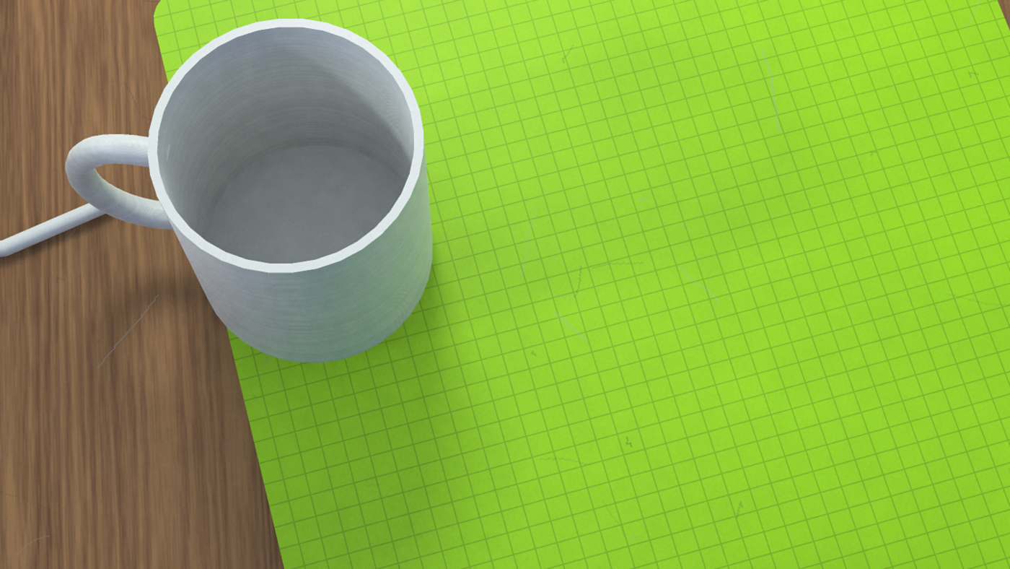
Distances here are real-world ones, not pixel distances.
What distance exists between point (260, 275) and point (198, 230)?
0.095 m

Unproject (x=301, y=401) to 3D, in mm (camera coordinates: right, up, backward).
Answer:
(-75, -43, -630)

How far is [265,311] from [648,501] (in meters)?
0.155

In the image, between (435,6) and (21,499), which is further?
(435,6)

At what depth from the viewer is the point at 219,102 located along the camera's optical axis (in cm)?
59.4

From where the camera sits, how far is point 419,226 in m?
0.583

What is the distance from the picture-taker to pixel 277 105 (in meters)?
0.619

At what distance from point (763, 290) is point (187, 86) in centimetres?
22.7

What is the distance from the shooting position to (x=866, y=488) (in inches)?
24.50

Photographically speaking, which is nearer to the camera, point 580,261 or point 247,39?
point 247,39

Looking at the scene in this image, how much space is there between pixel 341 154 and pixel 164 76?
0.079 metres

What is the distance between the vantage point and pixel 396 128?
602mm

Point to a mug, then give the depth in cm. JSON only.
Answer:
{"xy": [285, 186], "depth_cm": 65.2}

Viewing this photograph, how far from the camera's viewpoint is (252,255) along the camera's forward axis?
0.643 metres

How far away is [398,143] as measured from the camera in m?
0.614

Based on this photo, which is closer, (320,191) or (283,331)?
(283,331)

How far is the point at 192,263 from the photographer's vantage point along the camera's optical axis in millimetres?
580

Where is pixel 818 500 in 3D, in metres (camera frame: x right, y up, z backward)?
(0.113, -0.078, -0.621)
